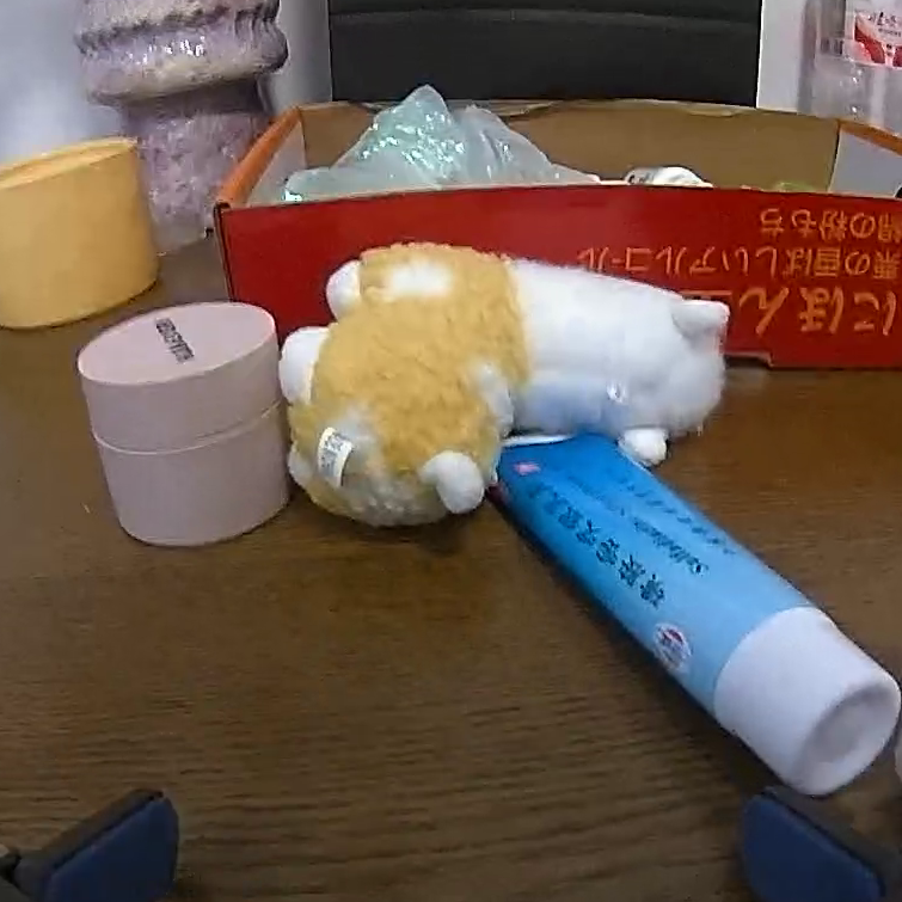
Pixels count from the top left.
Would the toothpaste tube make it through a 6 cm-wide passage?
=> yes
What's the distance to the toothpaste tube from the camera position in cm? Leave out the unit.
=> 16.2
Calculate the distance from the plush toy at (x=448, y=351) to the toothpaste tube at (x=721, y=620). In cm, please. Leave out the unit.
=> 9.6
Range to the plush toy in cm? Leave out the unit.
=> 21.3
